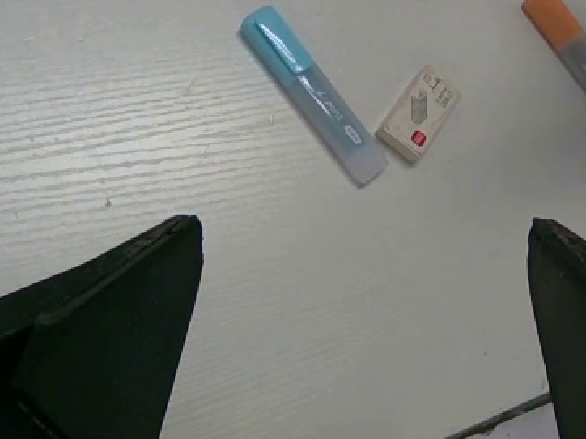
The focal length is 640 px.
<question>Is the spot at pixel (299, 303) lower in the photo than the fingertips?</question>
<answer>Yes</answer>
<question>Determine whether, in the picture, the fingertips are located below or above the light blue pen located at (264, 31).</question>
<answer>Below</answer>
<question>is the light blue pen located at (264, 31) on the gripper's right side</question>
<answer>No</answer>
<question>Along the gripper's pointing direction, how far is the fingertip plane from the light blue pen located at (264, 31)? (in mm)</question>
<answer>About 204 mm</answer>
